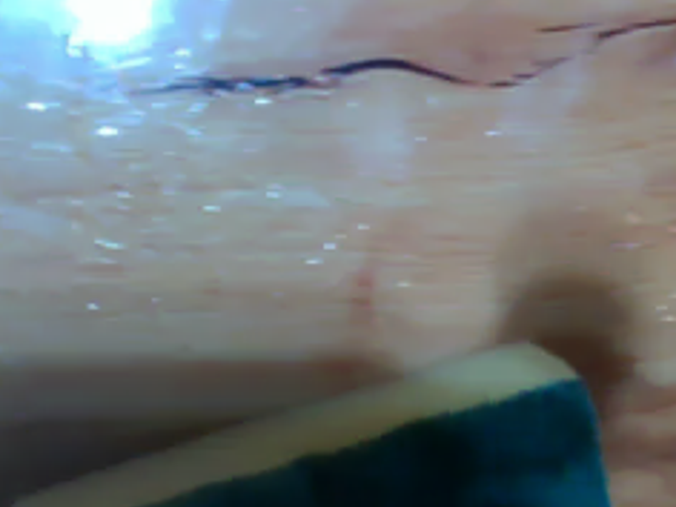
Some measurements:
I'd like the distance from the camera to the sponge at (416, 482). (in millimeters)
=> 201 mm.
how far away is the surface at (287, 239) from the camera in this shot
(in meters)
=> 0.234 m.
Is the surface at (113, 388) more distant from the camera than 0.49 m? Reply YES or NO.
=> NO.
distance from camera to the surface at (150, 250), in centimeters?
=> 22.9 cm.
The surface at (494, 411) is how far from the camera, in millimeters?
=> 205 mm.
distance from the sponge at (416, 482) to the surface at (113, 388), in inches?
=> 2.3 in.
